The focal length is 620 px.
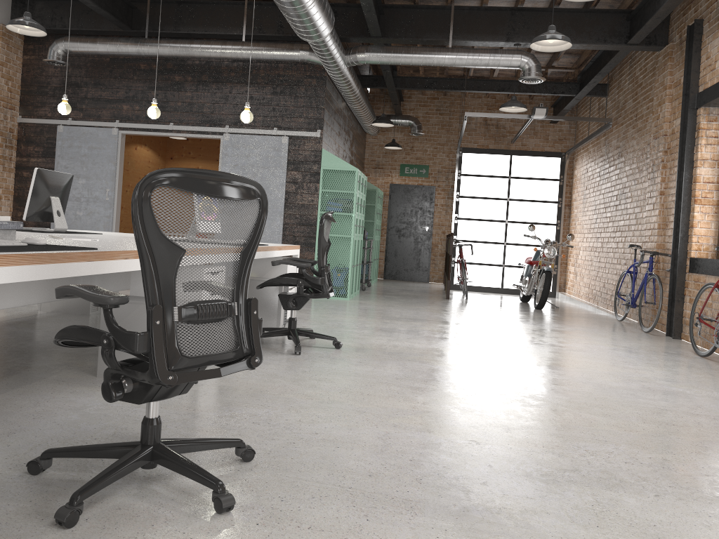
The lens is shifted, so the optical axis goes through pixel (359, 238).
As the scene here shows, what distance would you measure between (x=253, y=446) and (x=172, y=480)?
460mm

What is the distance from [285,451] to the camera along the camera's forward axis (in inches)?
101

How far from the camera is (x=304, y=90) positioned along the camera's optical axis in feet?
28.7

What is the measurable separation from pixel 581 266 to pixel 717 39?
19.3 ft

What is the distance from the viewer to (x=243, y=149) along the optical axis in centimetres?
882

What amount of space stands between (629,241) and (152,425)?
8.23 metres

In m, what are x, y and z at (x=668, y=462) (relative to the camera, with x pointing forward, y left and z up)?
(2.75, -1.37, -0.99)

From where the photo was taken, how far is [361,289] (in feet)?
33.8

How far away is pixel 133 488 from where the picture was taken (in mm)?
2103

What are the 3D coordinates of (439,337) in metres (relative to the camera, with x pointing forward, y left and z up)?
(5.89, -0.76, -0.94)

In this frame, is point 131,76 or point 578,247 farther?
point 578,247

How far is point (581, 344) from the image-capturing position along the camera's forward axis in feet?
19.7

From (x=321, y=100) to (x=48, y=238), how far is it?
224 inches

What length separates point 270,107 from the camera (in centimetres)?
880

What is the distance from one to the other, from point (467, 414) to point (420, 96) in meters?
11.1

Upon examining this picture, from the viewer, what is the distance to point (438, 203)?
44.3ft

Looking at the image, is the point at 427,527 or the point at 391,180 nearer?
the point at 427,527

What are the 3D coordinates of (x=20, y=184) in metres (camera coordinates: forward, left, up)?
(9.25, 5.05, 0.79)

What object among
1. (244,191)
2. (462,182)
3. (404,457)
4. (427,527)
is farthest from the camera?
(462,182)

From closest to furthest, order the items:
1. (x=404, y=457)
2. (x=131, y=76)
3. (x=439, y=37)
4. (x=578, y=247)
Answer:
(x=404, y=457) < (x=439, y=37) < (x=131, y=76) < (x=578, y=247)

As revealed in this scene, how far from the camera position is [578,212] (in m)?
12.3

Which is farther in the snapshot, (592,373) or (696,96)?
(696,96)

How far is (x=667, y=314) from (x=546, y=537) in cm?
593
